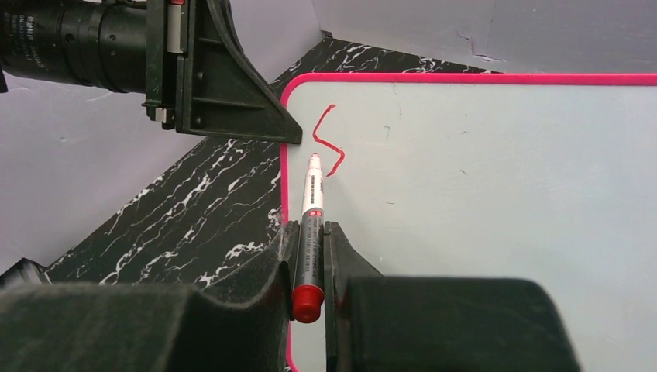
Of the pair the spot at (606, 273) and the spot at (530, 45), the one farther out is the spot at (530, 45).
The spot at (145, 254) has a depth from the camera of 48.3 cm.
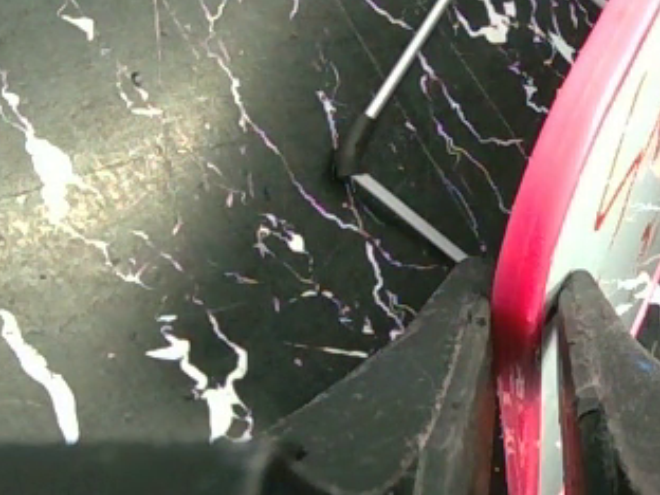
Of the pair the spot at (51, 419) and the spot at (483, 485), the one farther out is the spot at (51, 419).
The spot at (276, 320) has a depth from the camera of 34.4 cm.
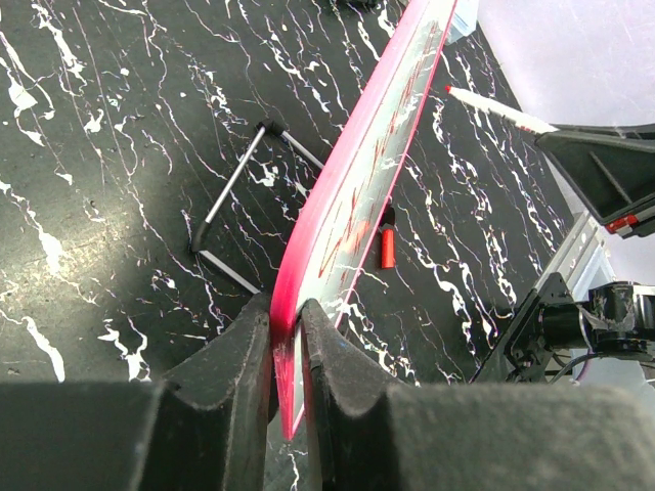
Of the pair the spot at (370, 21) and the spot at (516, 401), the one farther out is the spot at (370, 21).
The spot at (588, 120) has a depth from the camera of 73.1 cm.
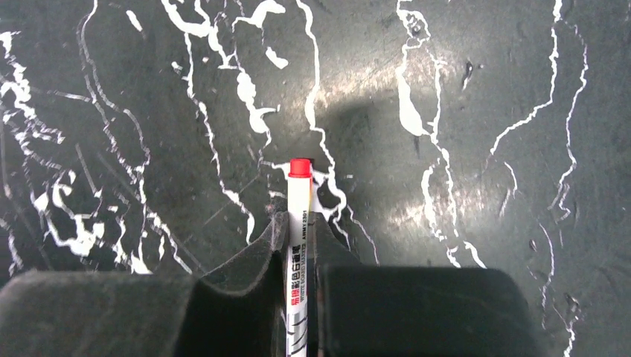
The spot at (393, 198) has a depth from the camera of 15.2 cm.
